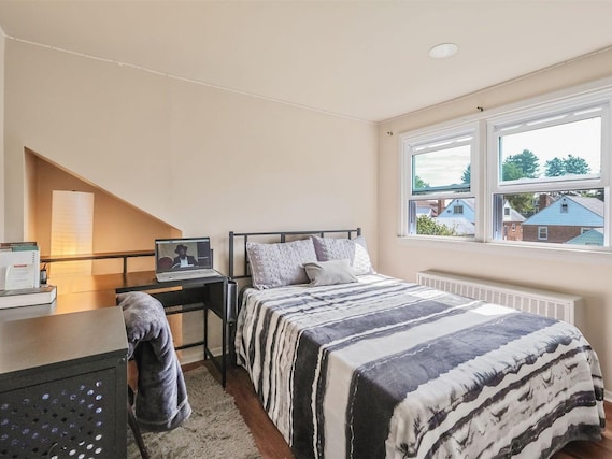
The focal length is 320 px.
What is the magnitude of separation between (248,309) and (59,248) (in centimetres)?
146

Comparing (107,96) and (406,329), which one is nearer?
(406,329)

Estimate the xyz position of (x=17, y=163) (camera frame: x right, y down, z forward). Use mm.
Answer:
(-1804, -412, 2058)

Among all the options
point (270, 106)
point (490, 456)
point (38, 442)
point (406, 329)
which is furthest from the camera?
point (270, 106)

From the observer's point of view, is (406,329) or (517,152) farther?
(517,152)

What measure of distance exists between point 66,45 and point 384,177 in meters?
3.05

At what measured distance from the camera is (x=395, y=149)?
3.62 meters

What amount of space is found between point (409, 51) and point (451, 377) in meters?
1.98

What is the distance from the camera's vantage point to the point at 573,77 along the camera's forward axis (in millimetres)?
2227

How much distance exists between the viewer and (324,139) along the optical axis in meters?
3.39

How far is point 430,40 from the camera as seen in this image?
198 centimetres

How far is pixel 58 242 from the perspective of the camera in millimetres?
2422

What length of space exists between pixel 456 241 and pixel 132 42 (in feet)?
9.91

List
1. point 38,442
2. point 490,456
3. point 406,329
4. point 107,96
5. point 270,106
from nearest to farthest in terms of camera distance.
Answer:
point 38,442 < point 490,456 < point 406,329 < point 107,96 < point 270,106

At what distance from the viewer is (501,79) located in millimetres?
2531

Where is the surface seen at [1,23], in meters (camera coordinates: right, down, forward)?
(-1.74, -1.19, 1.89)

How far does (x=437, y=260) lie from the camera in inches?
126

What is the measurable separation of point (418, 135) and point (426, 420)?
291 centimetres

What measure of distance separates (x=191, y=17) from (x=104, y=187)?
1.31 m

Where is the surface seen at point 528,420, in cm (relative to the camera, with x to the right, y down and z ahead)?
(100, 86, 140)

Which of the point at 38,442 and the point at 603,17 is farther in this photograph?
the point at 603,17

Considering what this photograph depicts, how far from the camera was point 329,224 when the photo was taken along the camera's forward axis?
11.3 feet

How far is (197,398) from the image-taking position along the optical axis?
7.20 feet
